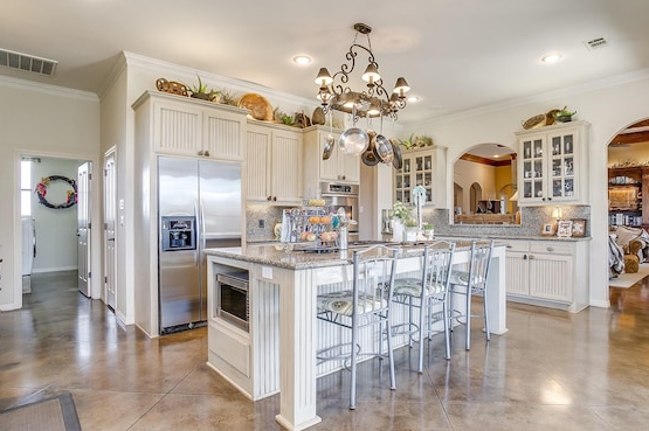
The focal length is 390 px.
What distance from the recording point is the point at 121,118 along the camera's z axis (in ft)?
14.7

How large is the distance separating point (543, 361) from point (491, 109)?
4.14m

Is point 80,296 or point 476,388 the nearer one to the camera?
point 476,388

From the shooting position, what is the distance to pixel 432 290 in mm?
2981

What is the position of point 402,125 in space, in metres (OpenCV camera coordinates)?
(1.46, -1.66, 7.11)

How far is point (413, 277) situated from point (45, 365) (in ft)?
10.2

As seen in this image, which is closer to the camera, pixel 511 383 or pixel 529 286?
pixel 511 383

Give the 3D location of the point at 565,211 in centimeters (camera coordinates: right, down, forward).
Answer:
(332, -5, 516)

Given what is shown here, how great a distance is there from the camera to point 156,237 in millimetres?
3869

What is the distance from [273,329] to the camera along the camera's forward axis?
8.33ft

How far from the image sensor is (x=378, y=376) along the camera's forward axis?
9.09ft

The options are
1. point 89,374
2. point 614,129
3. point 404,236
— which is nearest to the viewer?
point 89,374

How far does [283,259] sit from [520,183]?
4.50 m

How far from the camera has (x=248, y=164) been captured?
4.93 m

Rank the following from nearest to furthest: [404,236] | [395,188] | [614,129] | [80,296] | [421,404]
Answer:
[421,404] → [404,236] → [614,129] → [80,296] → [395,188]

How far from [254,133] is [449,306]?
10.3 ft

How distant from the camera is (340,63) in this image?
4324 millimetres

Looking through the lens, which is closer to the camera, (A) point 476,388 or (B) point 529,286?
(A) point 476,388

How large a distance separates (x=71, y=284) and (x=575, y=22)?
310 inches

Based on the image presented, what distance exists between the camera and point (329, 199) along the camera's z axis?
558 cm

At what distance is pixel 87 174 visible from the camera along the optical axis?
572 centimetres

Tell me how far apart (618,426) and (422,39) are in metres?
3.40

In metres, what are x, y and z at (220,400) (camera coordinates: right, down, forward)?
(-0.66, 1.18, 2.47)
